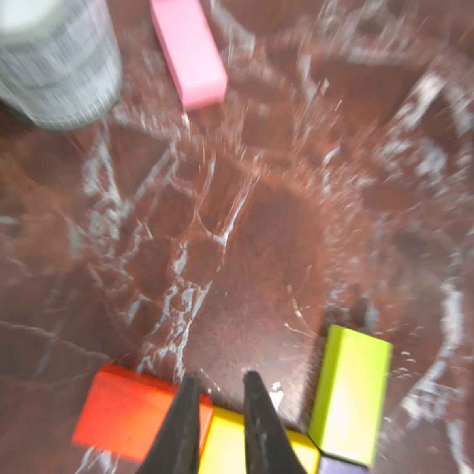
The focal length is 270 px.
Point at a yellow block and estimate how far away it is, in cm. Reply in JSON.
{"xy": [222, 437], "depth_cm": 13.2}
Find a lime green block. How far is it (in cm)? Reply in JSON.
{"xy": [346, 417], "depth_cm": 14.3}
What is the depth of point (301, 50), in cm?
19.0
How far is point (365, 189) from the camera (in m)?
0.182
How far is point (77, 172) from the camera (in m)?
0.153
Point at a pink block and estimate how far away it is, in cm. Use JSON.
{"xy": [190, 51], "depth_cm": 15.9}
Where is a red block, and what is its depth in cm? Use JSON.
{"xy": [127, 403], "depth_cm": 12.8}
